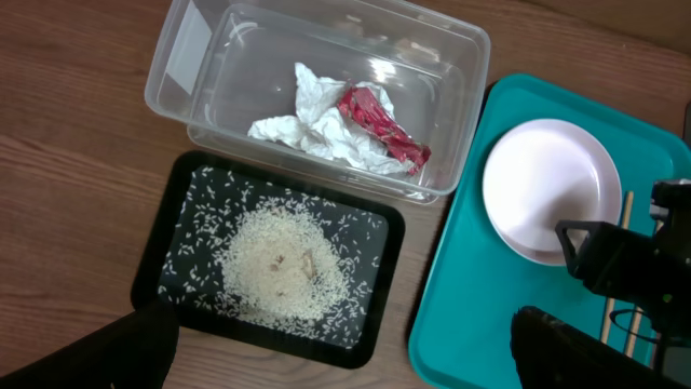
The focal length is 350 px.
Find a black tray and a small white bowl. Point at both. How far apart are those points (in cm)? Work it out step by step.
Black tray: pixel (325, 351), depth ≈ 41.8 cm
Small white bowl: pixel (551, 179), depth ≈ 46.4 cm
Offset across the image ≈ 36.2 cm
Depth offset = 46.4 − 41.8 = 4.6 cm
Distance = √(offset across the image² + depth offset²) = √(36.2² + 4.6²) = 36.5 cm
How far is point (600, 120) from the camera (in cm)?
48.1
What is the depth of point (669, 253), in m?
0.319
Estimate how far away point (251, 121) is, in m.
0.434
